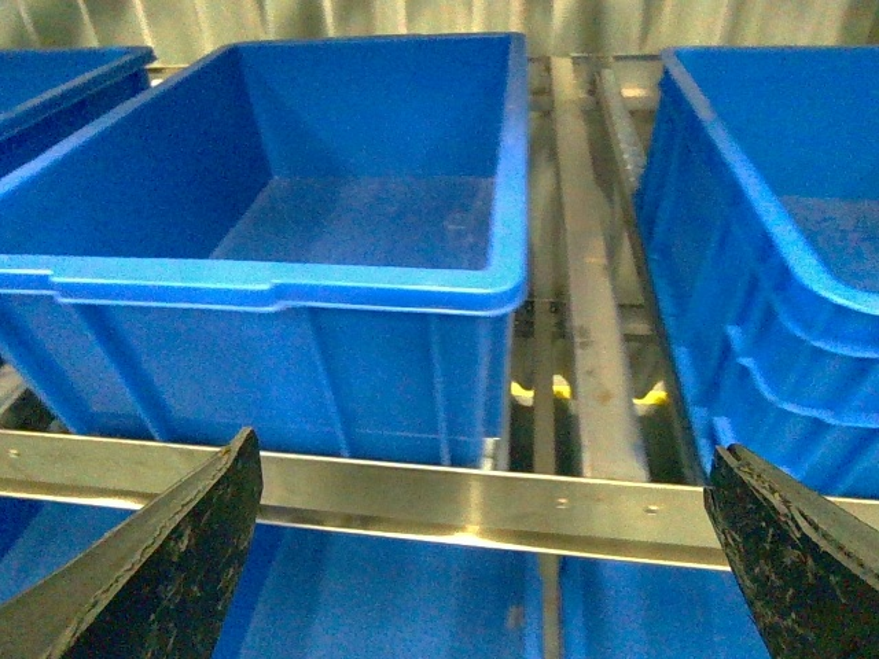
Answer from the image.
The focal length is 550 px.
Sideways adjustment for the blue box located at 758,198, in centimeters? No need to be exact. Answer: Approximately 18 cm right.
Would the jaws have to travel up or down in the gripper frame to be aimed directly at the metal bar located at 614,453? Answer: Move down.
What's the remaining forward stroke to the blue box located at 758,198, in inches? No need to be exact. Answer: About 9 in, forward only.
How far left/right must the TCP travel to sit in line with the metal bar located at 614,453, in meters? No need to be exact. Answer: It's 0.10 m right.
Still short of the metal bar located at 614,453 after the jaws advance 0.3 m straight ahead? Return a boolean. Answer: false
